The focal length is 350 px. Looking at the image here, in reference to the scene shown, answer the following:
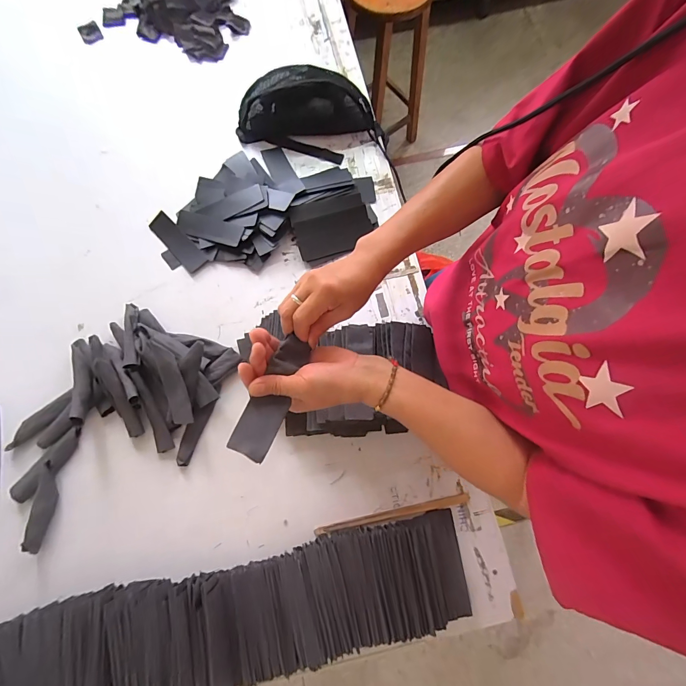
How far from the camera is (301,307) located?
0.37m

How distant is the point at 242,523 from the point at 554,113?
0.70 meters

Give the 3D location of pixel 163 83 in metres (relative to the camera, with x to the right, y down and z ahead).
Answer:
(-0.449, -0.647, 0.869)

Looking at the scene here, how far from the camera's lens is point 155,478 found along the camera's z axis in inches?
24.34

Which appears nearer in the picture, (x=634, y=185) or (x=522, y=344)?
(x=634, y=185)

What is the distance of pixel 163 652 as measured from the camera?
1.598ft

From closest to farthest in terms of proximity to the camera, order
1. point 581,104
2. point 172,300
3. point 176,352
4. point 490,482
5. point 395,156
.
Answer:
1. point 581,104
2. point 490,482
3. point 176,352
4. point 172,300
5. point 395,156

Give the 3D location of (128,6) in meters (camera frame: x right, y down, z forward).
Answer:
(-0.515, -0.808, 0.838)

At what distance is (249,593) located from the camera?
54.2 centimetres

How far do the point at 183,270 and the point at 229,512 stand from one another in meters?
0.47

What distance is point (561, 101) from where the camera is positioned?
0.29m

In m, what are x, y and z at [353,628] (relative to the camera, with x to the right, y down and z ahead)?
(0.016, 0.439, 0.535)

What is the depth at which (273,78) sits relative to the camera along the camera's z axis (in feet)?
2.40

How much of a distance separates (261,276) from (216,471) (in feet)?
1.24

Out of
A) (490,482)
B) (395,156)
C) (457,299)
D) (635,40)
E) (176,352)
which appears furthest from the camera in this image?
(395,156)

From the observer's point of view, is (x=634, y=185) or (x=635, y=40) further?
(x=635, y=40)

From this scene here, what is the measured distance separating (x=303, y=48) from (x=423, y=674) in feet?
6.85

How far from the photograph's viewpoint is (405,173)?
5.276 ft

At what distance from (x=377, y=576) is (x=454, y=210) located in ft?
1.78

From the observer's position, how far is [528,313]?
0.29 m

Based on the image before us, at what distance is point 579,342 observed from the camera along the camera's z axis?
24.1cm

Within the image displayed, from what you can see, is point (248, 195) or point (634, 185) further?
point (248, 195)

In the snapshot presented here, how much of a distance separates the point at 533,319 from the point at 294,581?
1.754ft
